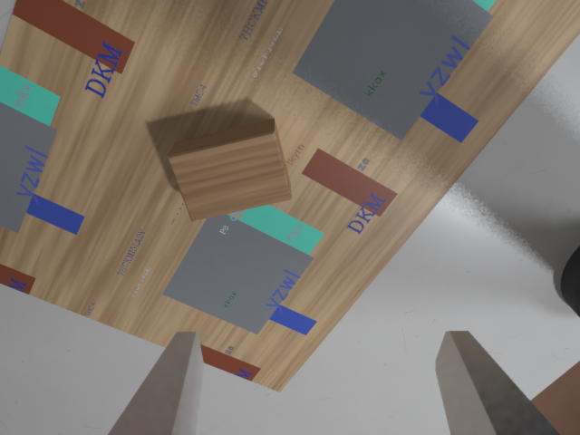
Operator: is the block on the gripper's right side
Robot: No
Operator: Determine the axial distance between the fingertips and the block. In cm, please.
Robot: ~14.7 cm
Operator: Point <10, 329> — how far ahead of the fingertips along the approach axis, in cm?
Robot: ~14.8 cm
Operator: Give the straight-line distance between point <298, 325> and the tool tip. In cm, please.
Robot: ~23.6 cm
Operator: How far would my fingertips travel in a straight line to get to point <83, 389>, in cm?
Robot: ~33.1 cm
